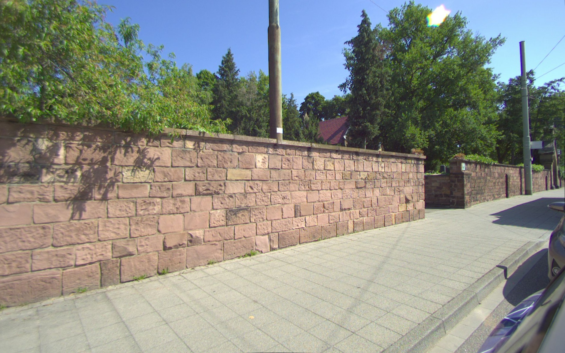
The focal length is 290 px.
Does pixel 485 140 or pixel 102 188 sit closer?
pixel 102 188

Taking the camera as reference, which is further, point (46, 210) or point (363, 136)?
point (363, 136)

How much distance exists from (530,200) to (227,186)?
1739 cm

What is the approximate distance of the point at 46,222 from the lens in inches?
125

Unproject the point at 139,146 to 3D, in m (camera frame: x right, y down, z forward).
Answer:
(-1.81, -0.34, 3.80)

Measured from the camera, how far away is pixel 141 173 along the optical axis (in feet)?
12.5

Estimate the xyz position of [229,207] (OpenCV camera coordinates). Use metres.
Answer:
(-0.78, 0.52, 4.62)

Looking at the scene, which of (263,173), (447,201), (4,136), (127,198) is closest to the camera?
(4,136)

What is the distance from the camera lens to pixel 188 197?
4.21 meters

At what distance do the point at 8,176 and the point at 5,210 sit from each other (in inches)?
13.1

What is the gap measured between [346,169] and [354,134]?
12081mm

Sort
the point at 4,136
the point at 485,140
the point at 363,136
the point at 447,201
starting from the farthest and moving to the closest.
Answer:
the point at 485,140, the point at 363,136, the point at 447,201, the point at 4,136

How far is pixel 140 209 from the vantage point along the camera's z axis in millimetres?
3821

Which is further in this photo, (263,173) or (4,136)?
(263,173)

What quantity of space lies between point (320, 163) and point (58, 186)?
14.5 ft

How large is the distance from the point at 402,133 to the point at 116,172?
26.7 meters

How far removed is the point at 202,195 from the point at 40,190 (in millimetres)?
1892

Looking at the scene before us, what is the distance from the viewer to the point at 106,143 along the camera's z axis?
3580mm

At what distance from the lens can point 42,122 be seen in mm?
3201

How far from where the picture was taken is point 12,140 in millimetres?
3016

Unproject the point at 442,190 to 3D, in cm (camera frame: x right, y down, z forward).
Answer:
(761, 77, 1355)

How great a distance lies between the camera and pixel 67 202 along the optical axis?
10.8ft

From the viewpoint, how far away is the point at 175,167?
4129mm
